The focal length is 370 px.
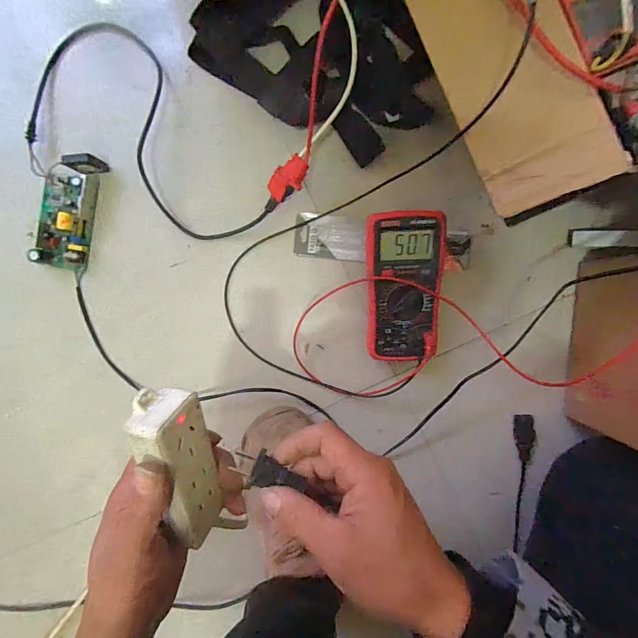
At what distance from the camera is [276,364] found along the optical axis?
51.3cm

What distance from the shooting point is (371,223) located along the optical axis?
0.431 meters

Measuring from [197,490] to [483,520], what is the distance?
45.1cm

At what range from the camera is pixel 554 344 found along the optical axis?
49.9 centimetres

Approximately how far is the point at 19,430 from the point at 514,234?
0.842m

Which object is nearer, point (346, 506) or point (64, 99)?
point (346, 506)

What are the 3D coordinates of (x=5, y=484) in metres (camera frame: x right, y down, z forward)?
(-0.521, 0.275, 0.615)

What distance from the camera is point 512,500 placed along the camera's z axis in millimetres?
510

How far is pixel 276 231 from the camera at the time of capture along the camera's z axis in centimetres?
50.8

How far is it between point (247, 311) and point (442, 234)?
0.888 ft

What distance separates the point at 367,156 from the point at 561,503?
0.509 meters

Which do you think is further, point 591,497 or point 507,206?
point 591,497

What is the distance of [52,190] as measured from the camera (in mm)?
491

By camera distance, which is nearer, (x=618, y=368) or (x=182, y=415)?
(x=182, y=415)

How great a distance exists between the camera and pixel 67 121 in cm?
50.7

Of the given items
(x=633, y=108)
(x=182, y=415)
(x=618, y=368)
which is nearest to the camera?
(x=182, y=415)

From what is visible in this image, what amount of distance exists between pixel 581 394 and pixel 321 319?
351 millimetres

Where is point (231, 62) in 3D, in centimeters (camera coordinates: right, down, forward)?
(-11.5, -33.8, 48.8)

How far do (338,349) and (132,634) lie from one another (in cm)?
35.1

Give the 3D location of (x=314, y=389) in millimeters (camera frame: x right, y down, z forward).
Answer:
(-7, 97, 509)

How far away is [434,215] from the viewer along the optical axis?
1.378ft

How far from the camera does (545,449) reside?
1.609 ft

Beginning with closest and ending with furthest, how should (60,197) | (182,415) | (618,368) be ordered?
(182,415)
(618,368)
(60,197)
